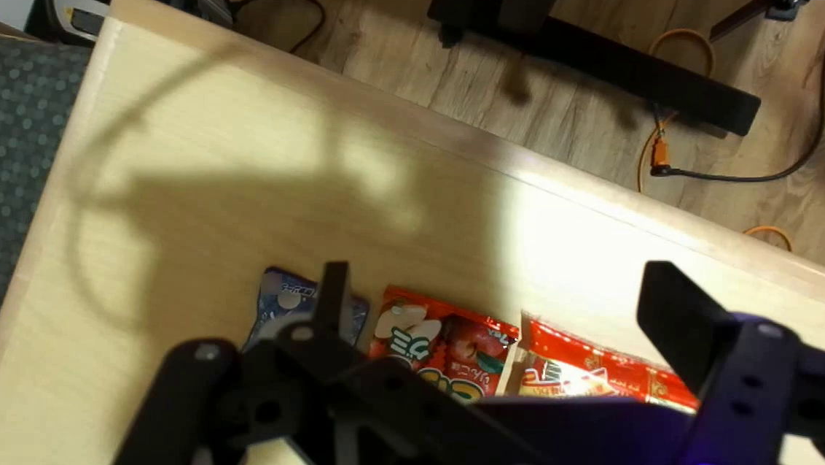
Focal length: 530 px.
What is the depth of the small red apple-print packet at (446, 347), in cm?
37.6
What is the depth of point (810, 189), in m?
1.109
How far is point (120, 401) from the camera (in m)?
0.418
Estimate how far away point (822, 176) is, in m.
1.106
